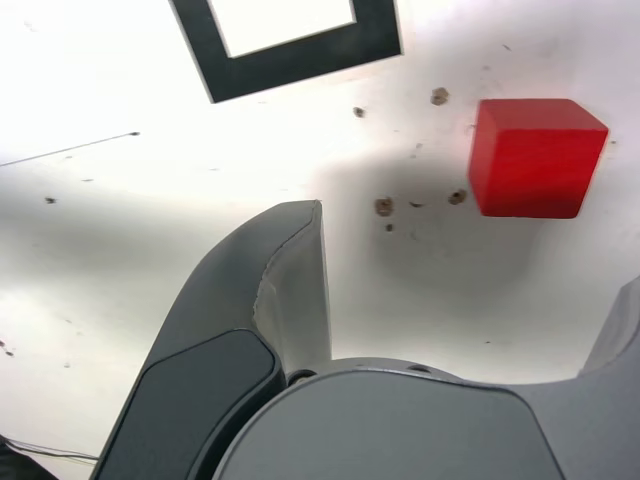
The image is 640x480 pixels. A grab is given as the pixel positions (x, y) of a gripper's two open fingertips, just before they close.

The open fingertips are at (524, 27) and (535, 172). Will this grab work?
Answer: No

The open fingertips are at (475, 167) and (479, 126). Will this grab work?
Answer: No

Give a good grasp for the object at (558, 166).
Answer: [[522, 223], [541, 47]]

